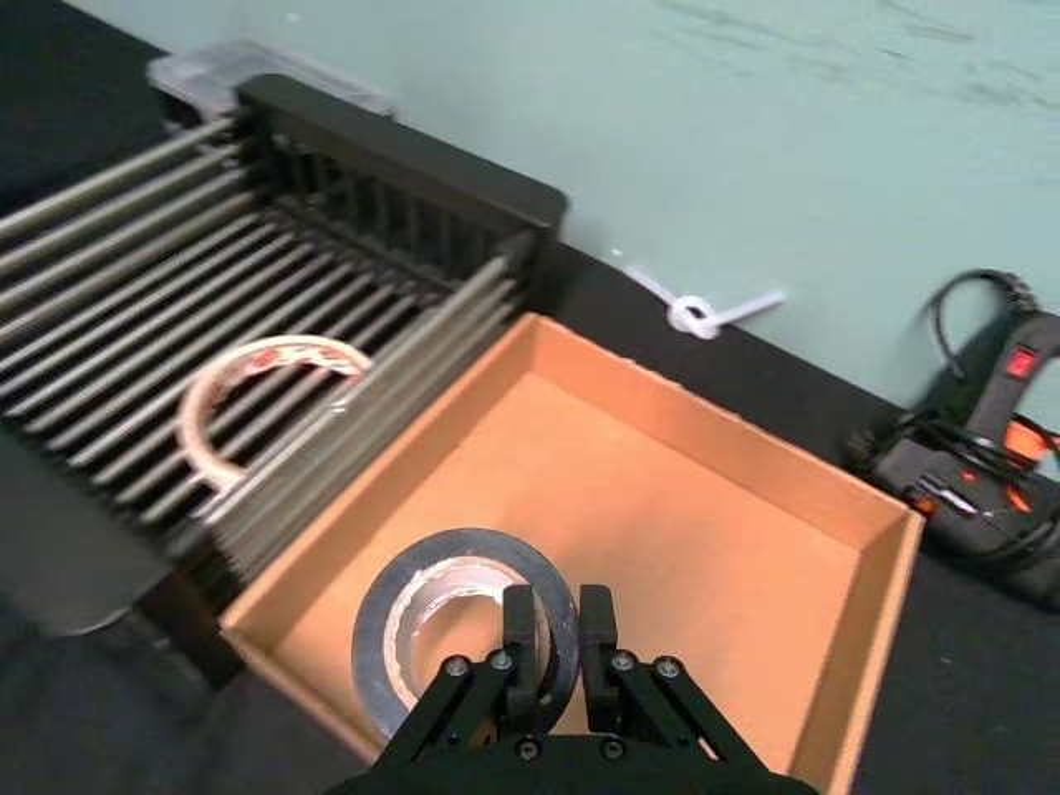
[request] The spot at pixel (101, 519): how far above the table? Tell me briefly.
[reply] It's 0.087 m up.
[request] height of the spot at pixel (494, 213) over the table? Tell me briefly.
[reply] Its height is 0.082 m.
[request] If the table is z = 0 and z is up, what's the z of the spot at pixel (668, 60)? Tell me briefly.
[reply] Its height is 0.133 m.
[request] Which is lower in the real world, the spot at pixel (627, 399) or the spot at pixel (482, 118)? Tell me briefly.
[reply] It's the spot at pixel (627, 399).
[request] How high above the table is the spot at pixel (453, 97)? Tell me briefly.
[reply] It's 0.066 m up.
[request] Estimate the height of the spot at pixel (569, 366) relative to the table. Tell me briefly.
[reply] It's 0.020 m up.
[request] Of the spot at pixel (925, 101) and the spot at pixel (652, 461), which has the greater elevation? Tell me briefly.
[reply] It's the spot at pixel (925, 101).
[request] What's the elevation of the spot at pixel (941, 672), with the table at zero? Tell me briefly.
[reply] It's 0.000 m up.
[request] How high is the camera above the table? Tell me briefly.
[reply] It's 0.264 m up.
